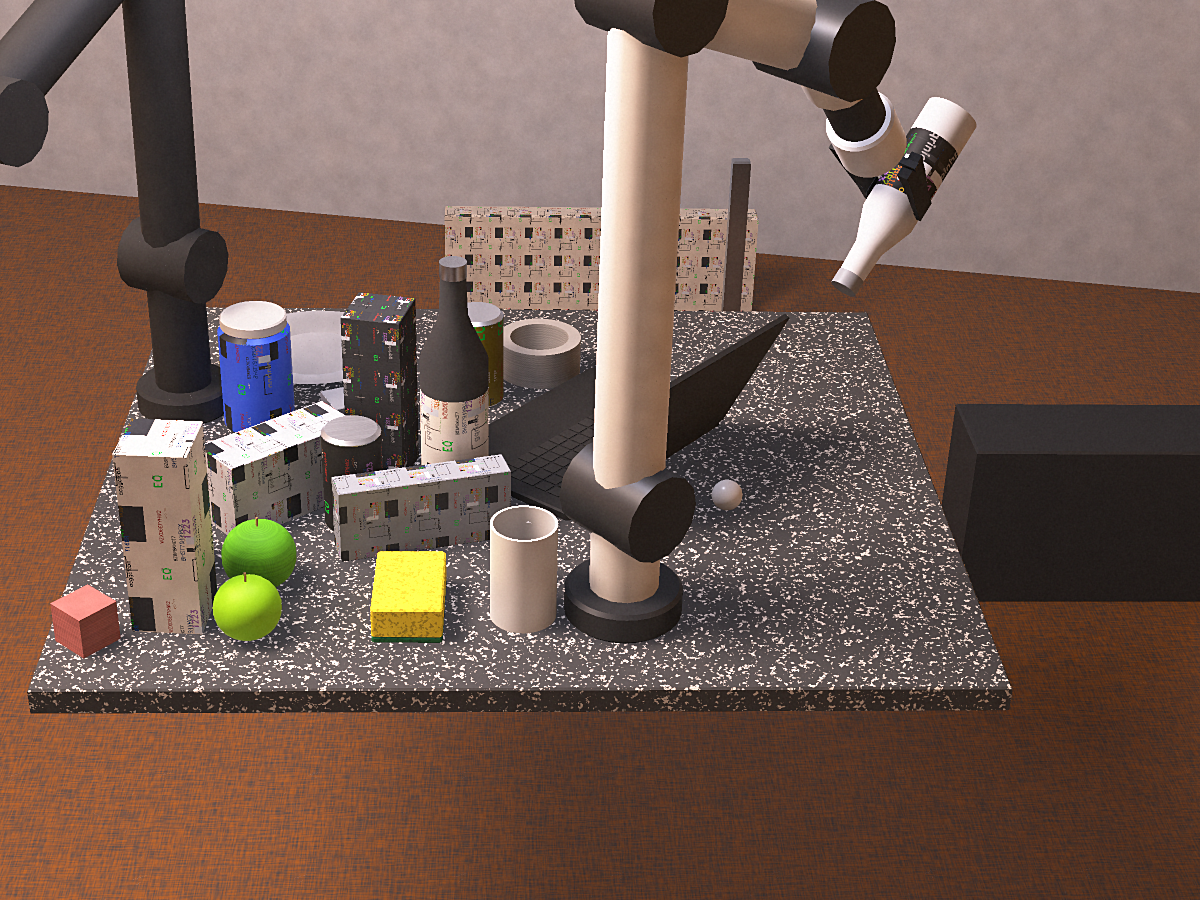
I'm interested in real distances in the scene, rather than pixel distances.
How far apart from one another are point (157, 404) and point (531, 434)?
456 millimetres

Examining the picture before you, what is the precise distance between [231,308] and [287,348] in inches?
3.27

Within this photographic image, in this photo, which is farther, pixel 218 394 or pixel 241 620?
pixel 218 394

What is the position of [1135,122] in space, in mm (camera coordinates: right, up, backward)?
(1277, 781, -4480)

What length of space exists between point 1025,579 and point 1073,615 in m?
0.11

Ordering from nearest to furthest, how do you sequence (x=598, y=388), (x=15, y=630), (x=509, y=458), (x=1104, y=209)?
(x=598, y=388) < (x=509, y=458) < (x=15, y=630) < (x=1104, y=209)

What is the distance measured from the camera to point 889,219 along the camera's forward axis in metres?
2.01

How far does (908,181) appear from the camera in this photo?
1924 mm

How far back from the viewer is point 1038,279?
4705mm

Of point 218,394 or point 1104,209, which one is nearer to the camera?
point 218,394

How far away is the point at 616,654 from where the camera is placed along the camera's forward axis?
6.278 ft

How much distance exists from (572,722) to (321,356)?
2.994 ft

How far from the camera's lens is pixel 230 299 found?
4.46m

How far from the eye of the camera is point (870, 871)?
280.8 cm

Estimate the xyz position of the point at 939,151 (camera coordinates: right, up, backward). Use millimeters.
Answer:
(364, 320, -2016)

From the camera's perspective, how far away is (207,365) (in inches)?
90.81

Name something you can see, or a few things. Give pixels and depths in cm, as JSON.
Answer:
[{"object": "bottle", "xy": [453, 376], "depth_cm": 204.1}]

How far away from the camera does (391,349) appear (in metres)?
2.10
